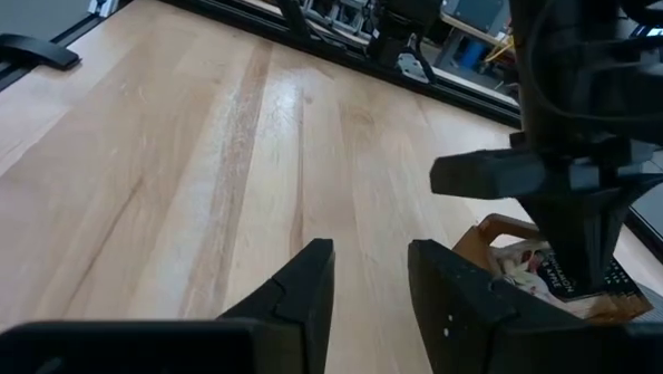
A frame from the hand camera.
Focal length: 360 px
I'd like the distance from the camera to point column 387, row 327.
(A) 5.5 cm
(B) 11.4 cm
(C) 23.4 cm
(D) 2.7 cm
C
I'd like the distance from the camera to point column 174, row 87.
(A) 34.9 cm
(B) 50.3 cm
A
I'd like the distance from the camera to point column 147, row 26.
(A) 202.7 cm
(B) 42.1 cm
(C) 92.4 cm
B
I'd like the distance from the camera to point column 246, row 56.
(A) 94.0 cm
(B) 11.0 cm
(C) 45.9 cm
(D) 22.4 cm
C
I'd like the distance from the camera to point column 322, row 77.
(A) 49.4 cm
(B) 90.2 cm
A
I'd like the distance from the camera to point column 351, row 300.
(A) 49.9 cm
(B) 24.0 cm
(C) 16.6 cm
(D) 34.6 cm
B
